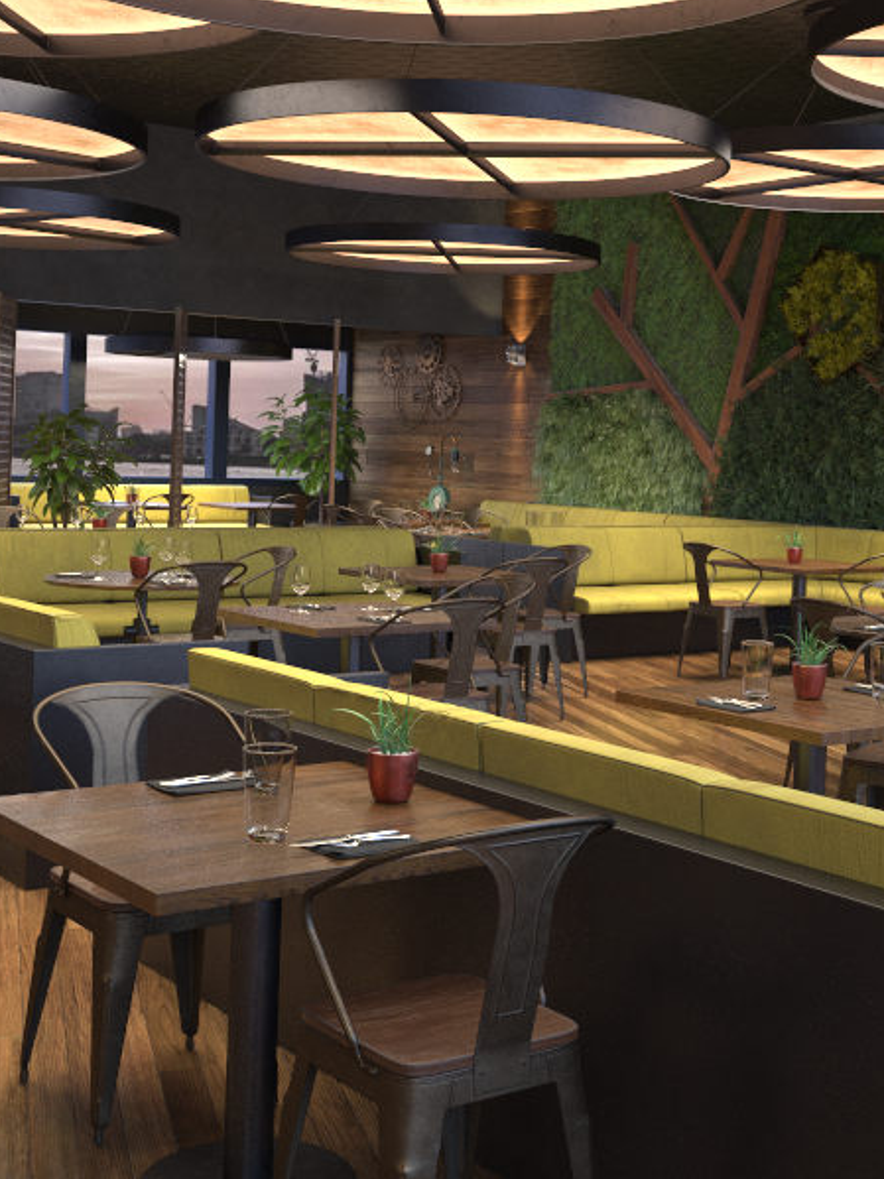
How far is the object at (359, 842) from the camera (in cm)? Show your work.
Edge pixels: (300, 848), (406, 832)
True size ≈ 20.5 cm
Size in the image = √((406 − 300)² + (848 − 832)²) = 107 px
Focal length ≈ 1750 px
Depth = focal length × true size ÷ size in the image = 1750 × 20.5 ÷ 107 = 335.3 cm
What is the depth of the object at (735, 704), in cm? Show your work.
Edge pixels: (696, 702), (775, 707)
True size ≈ 24.1 cm
Size in the image = √((775 − 696)² + (707 − 702)²) = 79 px
Depth = focal length × true size ÷ size in the image = 1750 × 24.1 ÷ 79 = 533.9 cm
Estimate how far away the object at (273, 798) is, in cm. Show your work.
Edge pixels: (270, 742), (268, 843)
True size ≈ 19.4 cm
Size in the image = √((270 − 268)² + (843 − 742)²) = 101 px
Depth = focal length × true size ÷ size in the image = 1750 × 19.4 ÷ 101 = 336.1 cm
